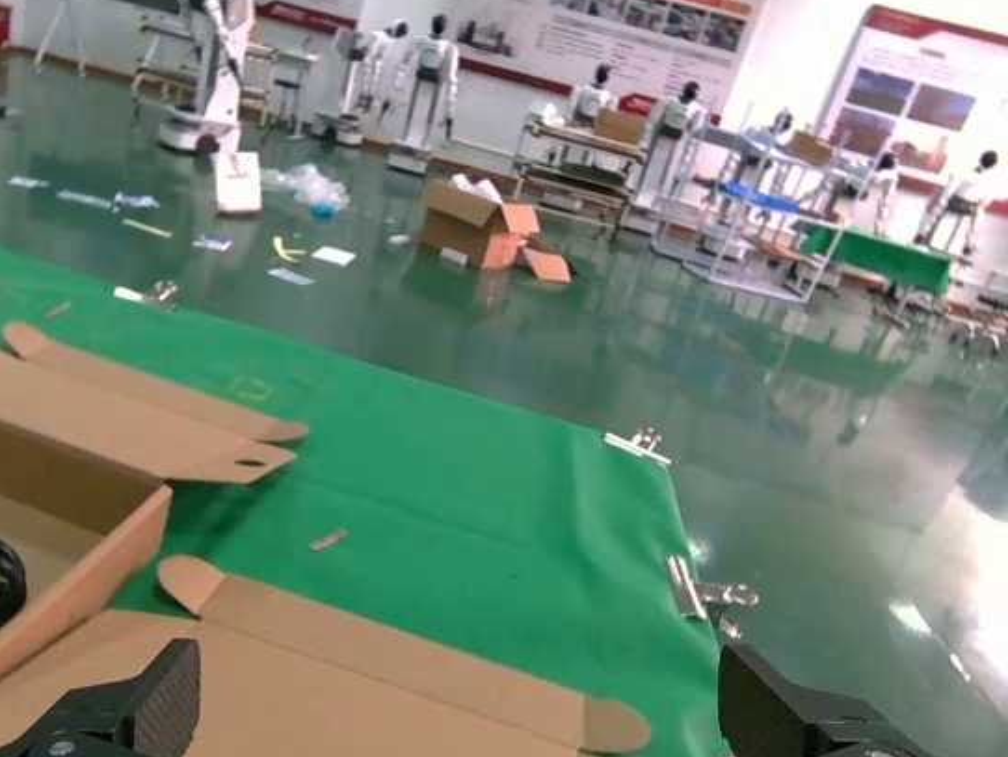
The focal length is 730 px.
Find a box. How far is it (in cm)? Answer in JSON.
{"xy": [490, 231], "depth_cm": 420.6}
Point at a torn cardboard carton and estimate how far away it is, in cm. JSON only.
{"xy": [324, 698], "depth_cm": 39.0}
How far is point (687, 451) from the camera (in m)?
2.734
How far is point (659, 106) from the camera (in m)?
5.553
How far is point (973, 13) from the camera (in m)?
5.336
